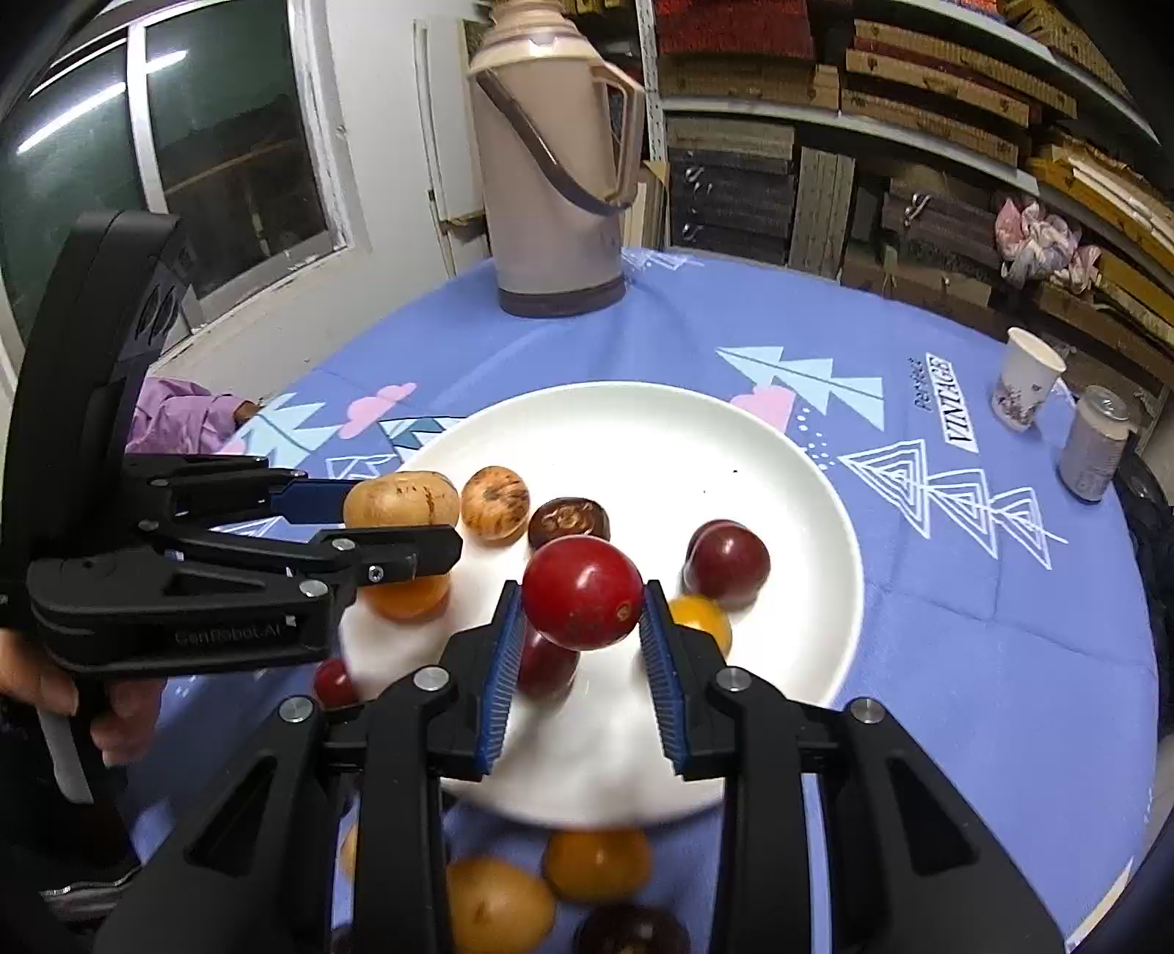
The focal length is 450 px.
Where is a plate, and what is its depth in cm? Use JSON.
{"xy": [666, 459], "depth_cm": 28.0}
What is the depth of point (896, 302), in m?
0.474
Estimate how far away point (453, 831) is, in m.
0.143
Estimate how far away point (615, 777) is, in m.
0.149
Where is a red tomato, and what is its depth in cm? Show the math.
Location: (580, 588)
Edges: (522, 592), (642, 592)
Span in the image = 642 - 522 = 120 px
Physical span ≈ 3.0 cm
Distance = focal length · physical span / span in the image = 450 · 3.0 / 120 = 11.2 cm
